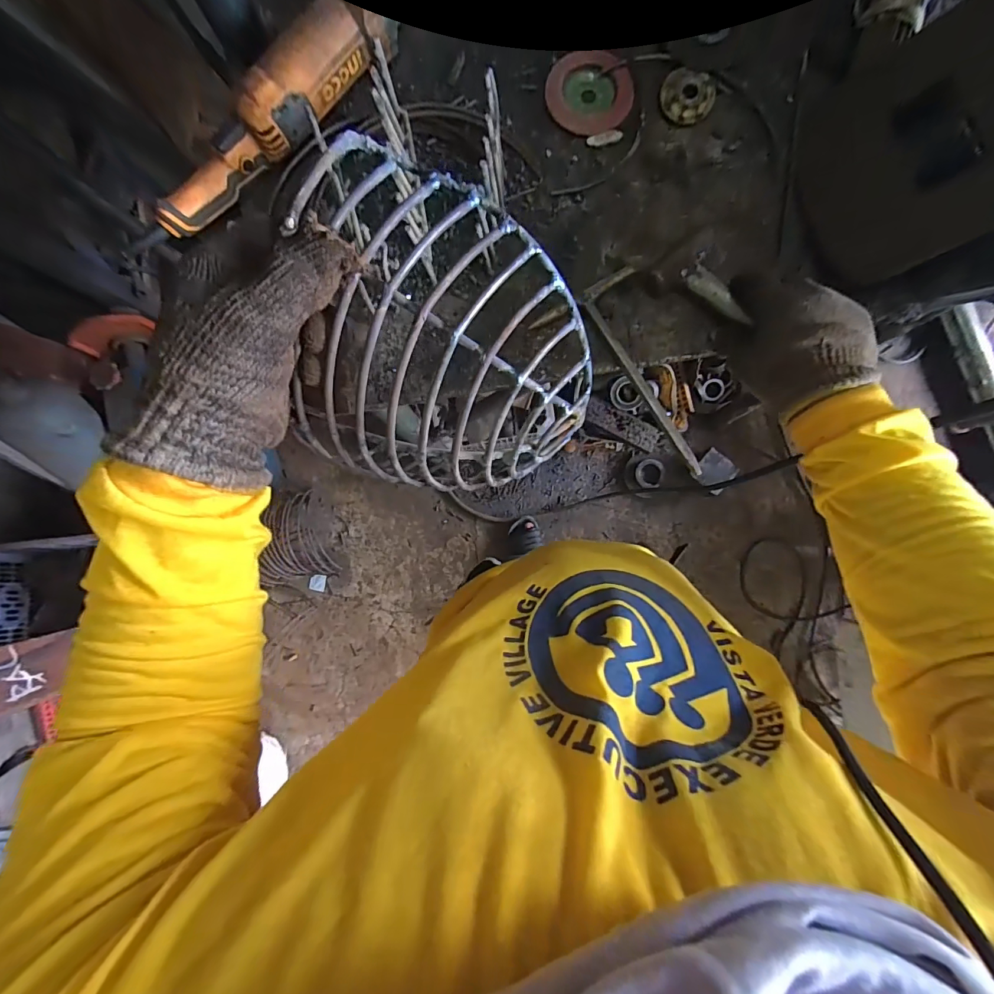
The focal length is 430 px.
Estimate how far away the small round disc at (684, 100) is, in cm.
45.2
